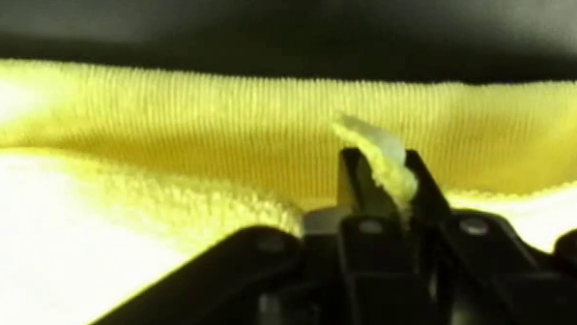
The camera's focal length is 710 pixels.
From the look of it, the cloth located at (211, 108) is 21.4 cm from the camera.
The point at (99, 241) has a depth from the camera of 21.3 cm.
Relative to the camera, the point at (248, 68) sits at a depth of 21.8 cm.
The point at (270, 74) has a depth from the camera of 21.9 cm.
